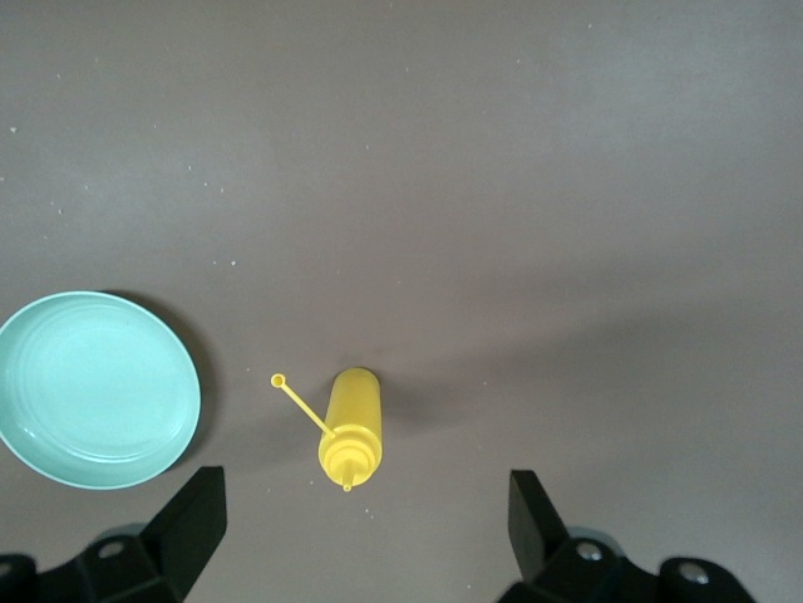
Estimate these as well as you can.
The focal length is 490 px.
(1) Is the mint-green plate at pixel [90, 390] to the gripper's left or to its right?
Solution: Left
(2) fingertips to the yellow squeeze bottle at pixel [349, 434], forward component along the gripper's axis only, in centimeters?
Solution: 19.0 centimeters
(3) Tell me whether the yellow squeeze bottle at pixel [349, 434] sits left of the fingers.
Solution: Yes
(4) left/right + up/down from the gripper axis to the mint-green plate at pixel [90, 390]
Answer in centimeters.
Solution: Left: 29.9 centimeters, then down: 6.3 centimeters
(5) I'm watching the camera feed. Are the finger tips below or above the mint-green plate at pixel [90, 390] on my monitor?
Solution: Below
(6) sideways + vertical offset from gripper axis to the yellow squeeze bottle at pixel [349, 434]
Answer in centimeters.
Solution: Left: 2.8 centimeters, then down: 5.9 centimeters
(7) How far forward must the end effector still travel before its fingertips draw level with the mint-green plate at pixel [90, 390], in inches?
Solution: 12.3 inches
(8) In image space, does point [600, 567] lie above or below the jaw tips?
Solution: Below
